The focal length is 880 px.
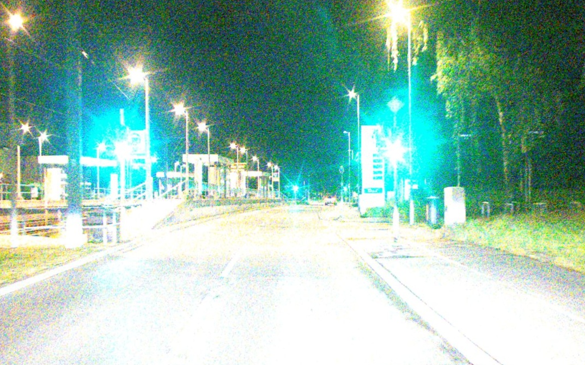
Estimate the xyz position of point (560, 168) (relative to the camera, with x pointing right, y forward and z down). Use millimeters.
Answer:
(15733, 51547, -751)

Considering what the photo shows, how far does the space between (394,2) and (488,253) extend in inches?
769

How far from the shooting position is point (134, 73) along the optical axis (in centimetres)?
3058

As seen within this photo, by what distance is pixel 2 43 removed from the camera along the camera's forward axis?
19.8 metres

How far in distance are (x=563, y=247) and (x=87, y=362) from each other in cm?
1089

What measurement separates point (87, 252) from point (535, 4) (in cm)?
2101

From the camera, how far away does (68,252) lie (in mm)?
17588

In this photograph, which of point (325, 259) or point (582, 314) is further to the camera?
point (325, 259)

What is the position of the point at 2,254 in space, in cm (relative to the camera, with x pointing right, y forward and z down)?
(-587, 1791, 140)

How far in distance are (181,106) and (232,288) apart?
2957 centimetres

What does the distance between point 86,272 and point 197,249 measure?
19.9 feet

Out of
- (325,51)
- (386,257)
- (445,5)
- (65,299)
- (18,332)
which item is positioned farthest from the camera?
(325,51)

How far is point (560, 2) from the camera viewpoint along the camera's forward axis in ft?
102

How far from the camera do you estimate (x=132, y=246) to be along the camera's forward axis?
21.8 m

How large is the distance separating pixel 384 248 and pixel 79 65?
797 cm

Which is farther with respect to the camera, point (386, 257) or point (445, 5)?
point (445, 5)

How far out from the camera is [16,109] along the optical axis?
20986mm

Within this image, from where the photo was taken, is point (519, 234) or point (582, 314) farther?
point (519, 234)

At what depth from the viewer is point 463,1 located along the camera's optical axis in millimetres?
34864

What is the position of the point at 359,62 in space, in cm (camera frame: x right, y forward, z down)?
(379, 4995, -647)

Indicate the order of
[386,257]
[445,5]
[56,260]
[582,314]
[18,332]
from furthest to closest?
[445,5] > [386,257] > [56,260] > [582,314] > [18,332]

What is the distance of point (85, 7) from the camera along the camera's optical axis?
20.9 meters

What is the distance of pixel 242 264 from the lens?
17.2m
